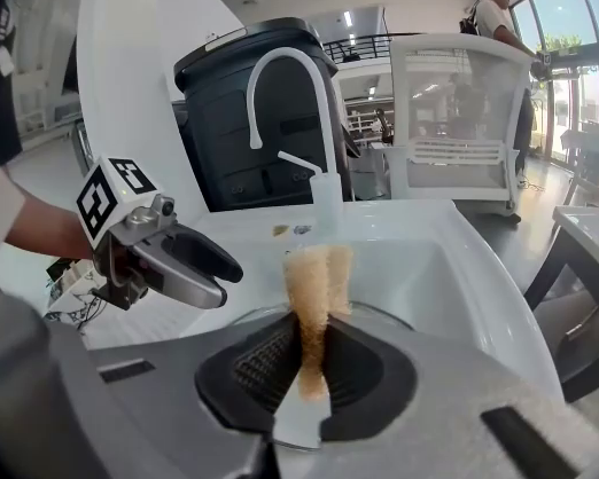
the sponge at <314, 283> depth value: 88 mm.
camera depth of pixel <359, 102>: 4261 mm.
measured depth of the black bin at <214, 112>: 455 mm.
